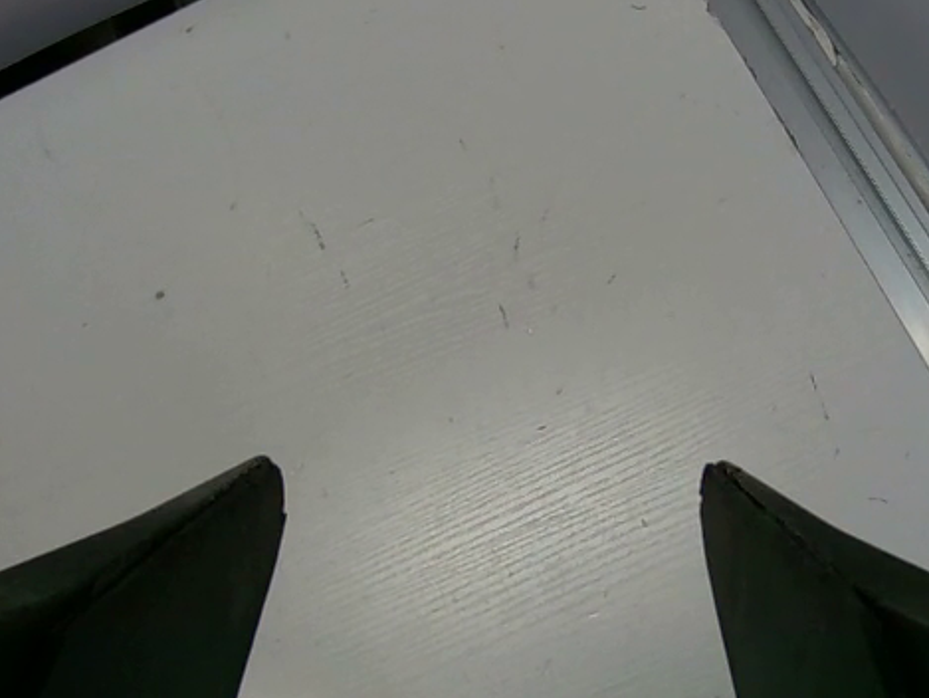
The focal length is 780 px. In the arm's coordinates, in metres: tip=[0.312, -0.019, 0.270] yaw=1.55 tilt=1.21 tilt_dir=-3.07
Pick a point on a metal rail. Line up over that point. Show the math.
Metal rail: at (920, 282)
Spot straight below the gripper: (626, 581)
Gap right in the image ≈ 0.160 m
Gap up in the image ≈ 0.155 m
Image right, in the arm's axes = (cos(yaw), sin(yaw)) = (cos(1.55), sin(1.55)) = (0.021, 1.000)
Image up, in the arm's axes = (-sin(yaw), cos(yaw)) = (-1.000, 0.021)
Move = gap right * image right + gap up * image up = 0.160 * (0.021, 1.000) + 0.155 * (-1.000, 0.021) = (-0.152, 0.163) m
Target = tip + move = (0.312, -0.019) + (-0.152, 0.163) = (0.160, 0.144) m
Distance to move = sqrt((-0.152)^2 + 0.163^2) = 0.223 m
Lined up before the move (within 0.02 m)? 0.223 >= 0.02, so no
